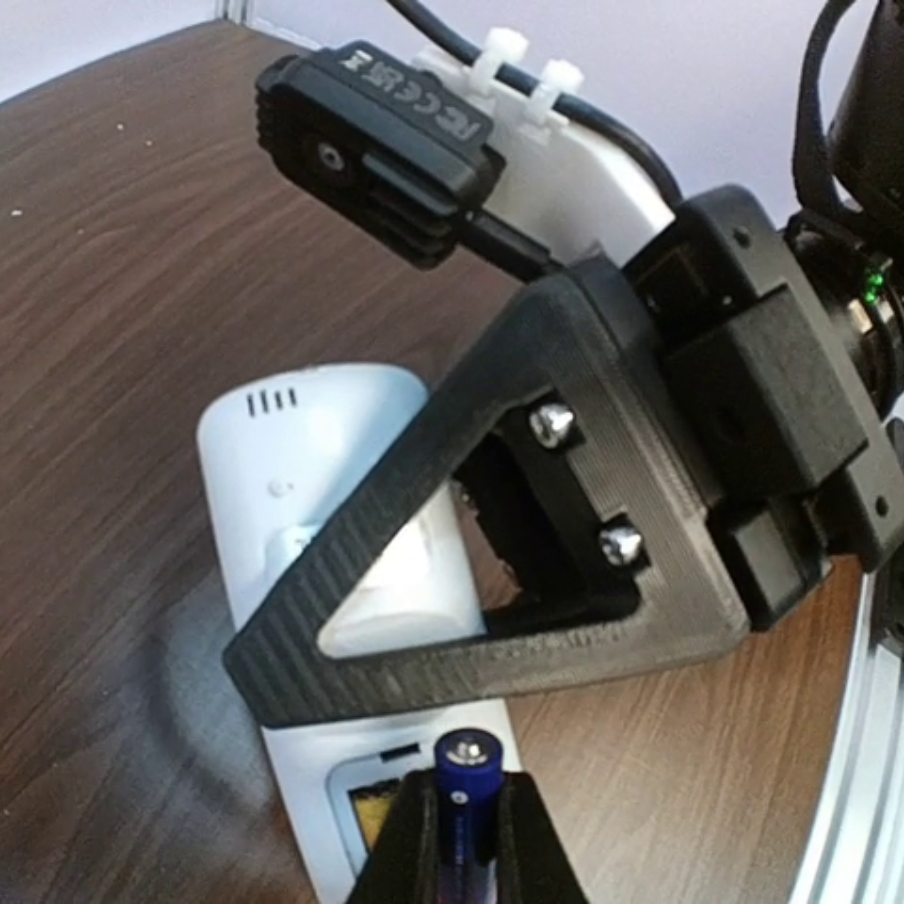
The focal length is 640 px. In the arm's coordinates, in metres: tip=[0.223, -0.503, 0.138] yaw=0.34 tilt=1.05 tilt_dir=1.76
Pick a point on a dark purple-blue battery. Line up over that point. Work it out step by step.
Dark purple-blue battery: pixel (468, 754)
Where the gripper would land: (467, 800)
Gap right in the picture ≈ -0.002 m
Gap up in the picture ≈ 0.005 m
Picture right, in the arm's axes = (cos(yaw), sin(yaw)) = (cos(0.34), sin(0.34)) = (0.943, 0.333)
Picture up, in the arm's axes = (-sin(yaw), cos(yaw)) = (-0.333, 0.943)
Move = gap right × picture right + gap up × picture up = -0.002 × (0.943, 0.333) + 0.005 × (-0.333, 0.943) = (-0.004, 0.004) m
New position = tip + move = (0.223, -0.503) + (-0.004, 0.004) = (0.219, -0.499) m
Length of the move = √((-0.004)² + 0.004²) = 0.006 m
Lined up before the move (within 0.02 m)? 0.006 < 0.02, so yes
